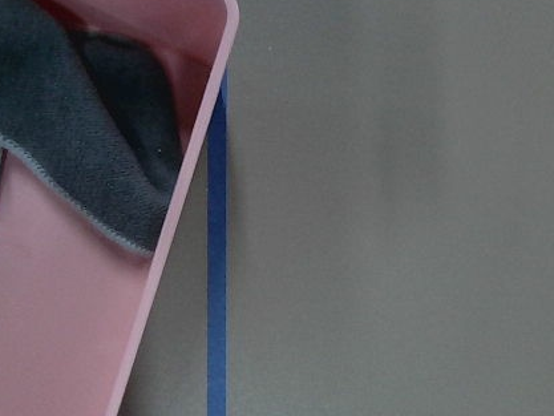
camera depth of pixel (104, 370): 32.0 cm
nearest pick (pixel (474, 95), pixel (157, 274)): pixel (157, 274)
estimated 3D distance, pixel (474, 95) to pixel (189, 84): 15.4 cm
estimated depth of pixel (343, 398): 33.1 cm
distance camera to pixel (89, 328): 32.0 cm
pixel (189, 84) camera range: 32.0 cm
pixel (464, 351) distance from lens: 33.5 cm
